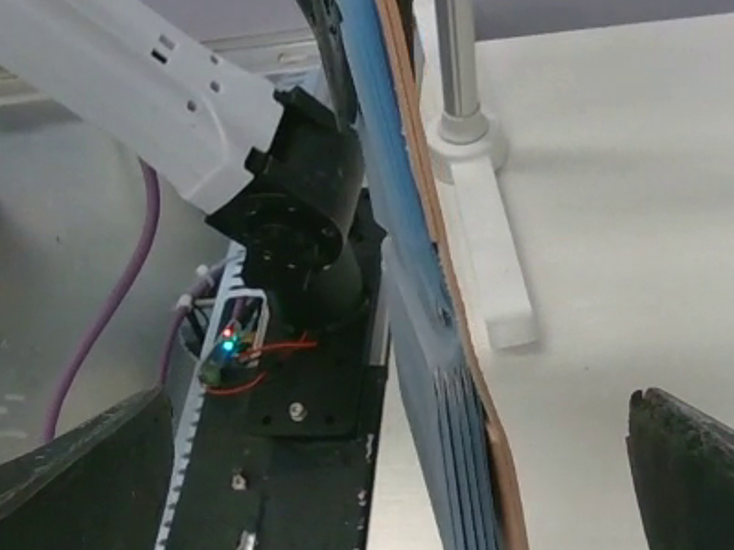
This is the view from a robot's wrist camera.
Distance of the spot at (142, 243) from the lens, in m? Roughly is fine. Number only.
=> 0.61
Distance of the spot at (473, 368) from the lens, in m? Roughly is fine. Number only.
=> 0.16
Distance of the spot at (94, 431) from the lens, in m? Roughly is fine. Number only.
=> 0.12
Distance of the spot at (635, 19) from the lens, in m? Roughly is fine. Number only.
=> 0.67
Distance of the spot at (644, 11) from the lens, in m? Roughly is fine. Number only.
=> 0.67
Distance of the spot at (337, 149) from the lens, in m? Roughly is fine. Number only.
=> 0.43
